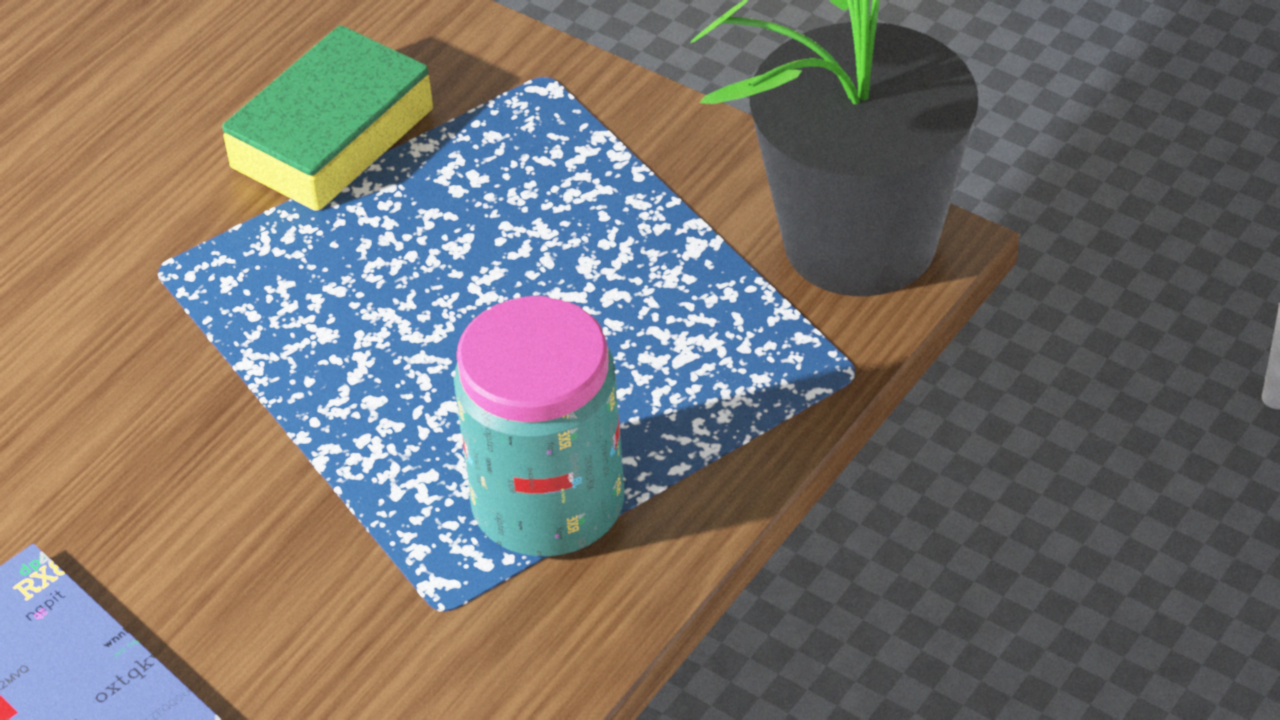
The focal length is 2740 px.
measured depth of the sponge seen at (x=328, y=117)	5.3 feet
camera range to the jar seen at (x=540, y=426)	4.5 feet
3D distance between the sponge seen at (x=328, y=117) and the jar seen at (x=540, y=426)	1.1 feet
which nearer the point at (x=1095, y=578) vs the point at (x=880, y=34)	the point at (x=880, y=34)
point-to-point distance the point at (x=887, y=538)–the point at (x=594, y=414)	4.1 feet
